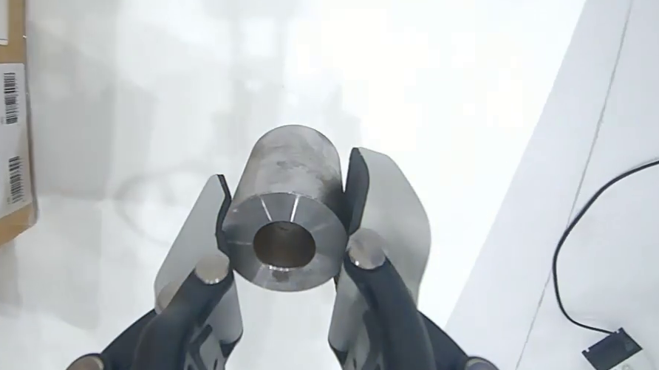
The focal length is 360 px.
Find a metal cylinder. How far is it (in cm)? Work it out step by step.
Position in the image: (284, 223)
Endpoints: (228, 211), (345, 205)
Span in pixels = sqrt((345 - 228)^2 + (211 - 205)^2) = 117 px
True span: about 3.2 cm
Distance from the camera = focal length * true span / span in pixels = 360 * 3.2 / 117 = 9.8 cm
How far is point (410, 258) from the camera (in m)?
0.087
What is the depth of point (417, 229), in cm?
9.1
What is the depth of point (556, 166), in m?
0.822
